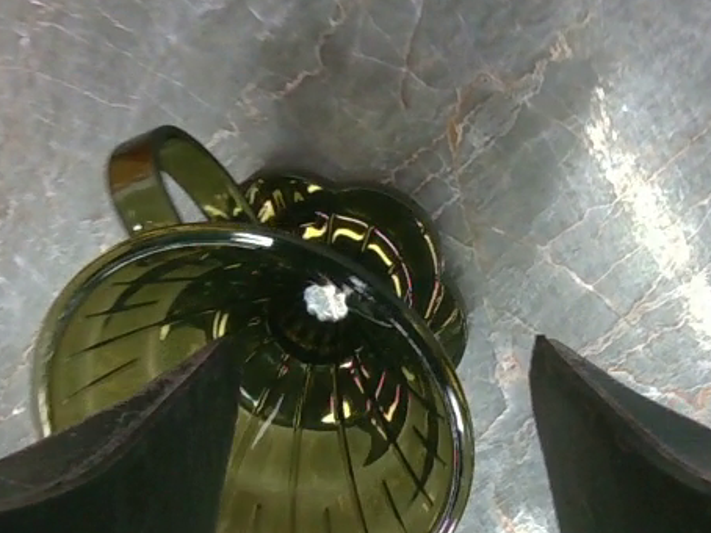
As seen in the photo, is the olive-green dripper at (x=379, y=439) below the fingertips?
yes
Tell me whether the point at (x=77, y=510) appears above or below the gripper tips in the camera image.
below
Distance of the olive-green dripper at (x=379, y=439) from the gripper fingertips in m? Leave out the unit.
0.05
